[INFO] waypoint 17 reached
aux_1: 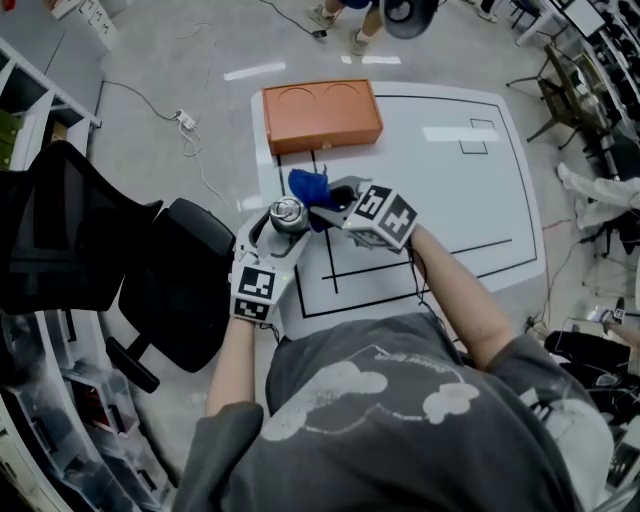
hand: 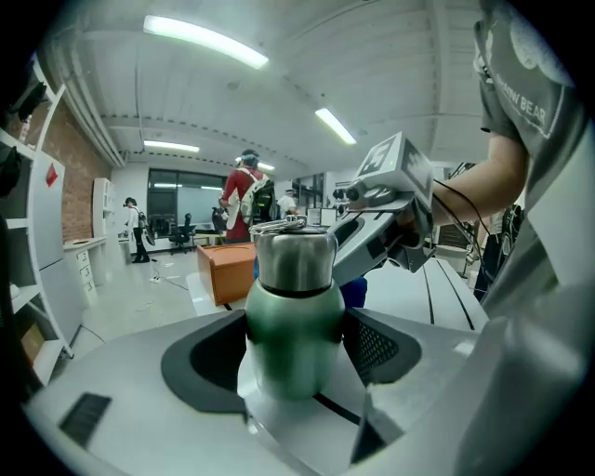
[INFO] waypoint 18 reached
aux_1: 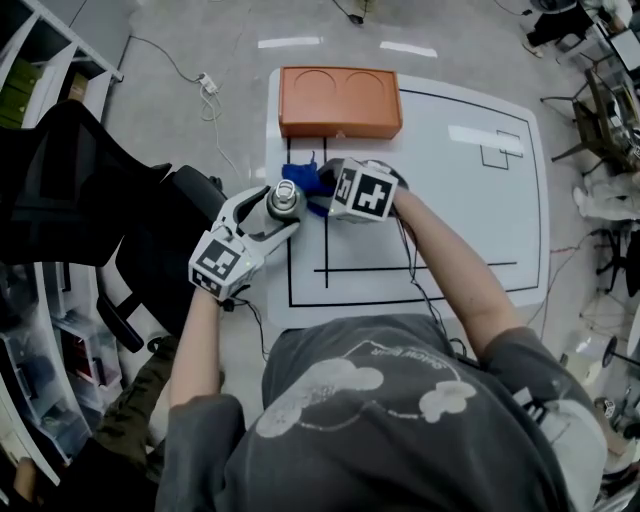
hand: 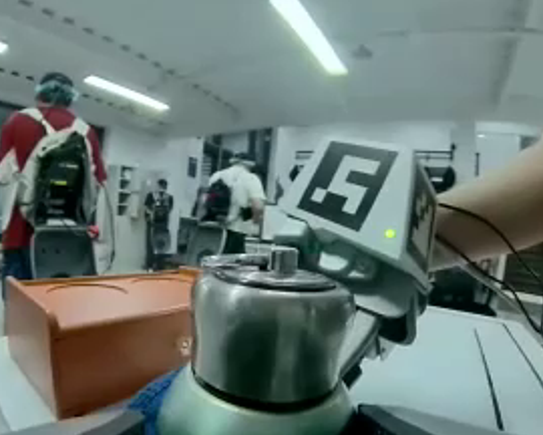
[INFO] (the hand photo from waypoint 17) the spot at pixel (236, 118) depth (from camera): 210.3 cm
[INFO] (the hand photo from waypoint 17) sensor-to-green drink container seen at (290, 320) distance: 8.3 cm
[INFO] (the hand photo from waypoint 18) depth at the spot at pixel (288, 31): 281.1 cm
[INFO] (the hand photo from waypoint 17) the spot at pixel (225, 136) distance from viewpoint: 263.3 cm
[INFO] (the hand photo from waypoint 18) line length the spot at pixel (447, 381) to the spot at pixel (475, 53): 338.9 cm
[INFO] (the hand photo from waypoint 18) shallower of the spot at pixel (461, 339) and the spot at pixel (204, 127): the spot at pixel (461, 339)
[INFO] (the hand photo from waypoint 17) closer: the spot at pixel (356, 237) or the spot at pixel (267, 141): the spot at pixel (356, 237)
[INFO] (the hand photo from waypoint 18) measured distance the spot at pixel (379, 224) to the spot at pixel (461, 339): 45.5 cm
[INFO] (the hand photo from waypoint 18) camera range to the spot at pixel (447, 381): 30.0 cm
